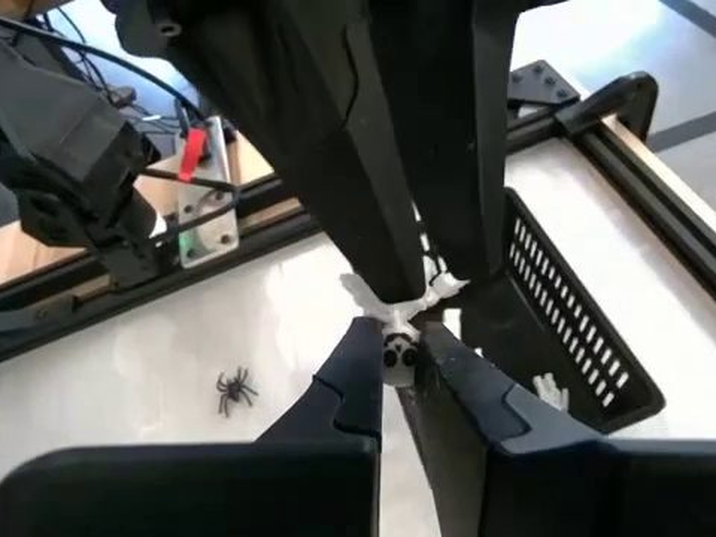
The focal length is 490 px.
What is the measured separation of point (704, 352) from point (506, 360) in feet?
0.359

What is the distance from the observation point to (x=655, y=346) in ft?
0.913

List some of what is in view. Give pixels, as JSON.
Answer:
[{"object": "white trinket", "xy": [400, 346]}]

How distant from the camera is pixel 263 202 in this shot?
0.414m

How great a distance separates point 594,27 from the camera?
181.7cm

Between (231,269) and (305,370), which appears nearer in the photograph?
(305,370)

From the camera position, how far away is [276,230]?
0.396m

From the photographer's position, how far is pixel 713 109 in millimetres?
1433

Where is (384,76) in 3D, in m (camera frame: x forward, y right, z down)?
(0.122, 0.007, -0.048)

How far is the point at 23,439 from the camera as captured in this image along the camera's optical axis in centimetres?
36.6

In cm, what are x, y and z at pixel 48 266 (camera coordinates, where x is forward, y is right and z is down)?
(44.8, -28.5, -0.2)

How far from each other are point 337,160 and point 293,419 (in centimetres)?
4.7

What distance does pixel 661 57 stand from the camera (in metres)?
1.626

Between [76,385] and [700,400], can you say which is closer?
[700,400]

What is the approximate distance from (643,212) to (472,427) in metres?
0.319

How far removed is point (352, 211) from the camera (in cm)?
9.3

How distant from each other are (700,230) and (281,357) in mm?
287
